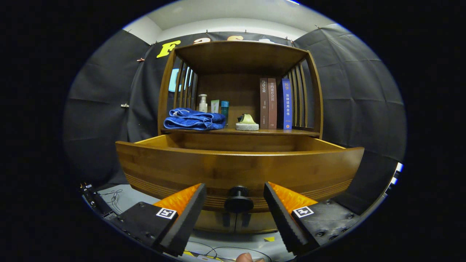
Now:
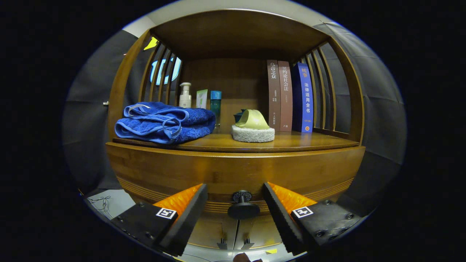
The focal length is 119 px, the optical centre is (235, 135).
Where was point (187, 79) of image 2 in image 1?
[202, 90]
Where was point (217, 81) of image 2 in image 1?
[225, 92]
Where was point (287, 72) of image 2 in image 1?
[273, 87]
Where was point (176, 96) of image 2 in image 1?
[194, 103]
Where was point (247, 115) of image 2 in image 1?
[243, 119]
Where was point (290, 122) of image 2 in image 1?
[275, 122]
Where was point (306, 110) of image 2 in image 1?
[286, 113]
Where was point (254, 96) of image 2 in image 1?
[252, 104]
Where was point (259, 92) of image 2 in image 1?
[255, 101]
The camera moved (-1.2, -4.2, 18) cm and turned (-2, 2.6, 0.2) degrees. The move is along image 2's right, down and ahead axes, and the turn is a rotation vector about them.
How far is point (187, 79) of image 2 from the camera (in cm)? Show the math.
Same point in image 1: (202, 90)
Lens distortion: too large to triangulate
Estimated depth ≈ 44.5 cm
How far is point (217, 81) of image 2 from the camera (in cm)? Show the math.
Same point in image 1: (225, 92)
Lens distortion: too large to triangulate
Estimated depth ≈ 45.3 cm
